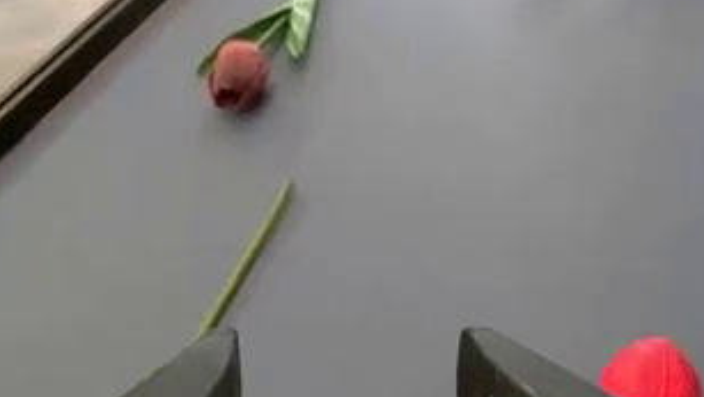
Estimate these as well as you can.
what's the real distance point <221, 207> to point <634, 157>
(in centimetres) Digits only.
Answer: 19.6
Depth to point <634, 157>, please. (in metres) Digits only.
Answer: 0.358
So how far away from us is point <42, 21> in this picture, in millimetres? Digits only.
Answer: 2527
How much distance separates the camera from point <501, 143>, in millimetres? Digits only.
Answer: 378
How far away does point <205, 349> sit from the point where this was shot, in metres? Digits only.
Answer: 0.094
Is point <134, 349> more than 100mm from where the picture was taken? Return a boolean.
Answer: true
